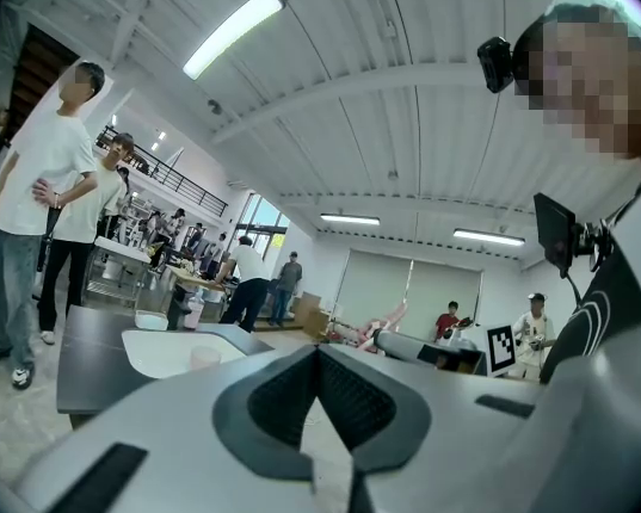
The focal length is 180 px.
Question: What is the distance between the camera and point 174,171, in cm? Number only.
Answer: 437.3

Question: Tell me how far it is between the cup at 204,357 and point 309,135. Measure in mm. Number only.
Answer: 2338

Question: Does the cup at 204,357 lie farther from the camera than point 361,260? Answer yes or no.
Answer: no

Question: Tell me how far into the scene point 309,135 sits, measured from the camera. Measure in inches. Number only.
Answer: 76.4

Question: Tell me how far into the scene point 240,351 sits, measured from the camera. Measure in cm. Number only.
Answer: 64.2

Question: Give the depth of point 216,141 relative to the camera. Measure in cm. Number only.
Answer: 207.7

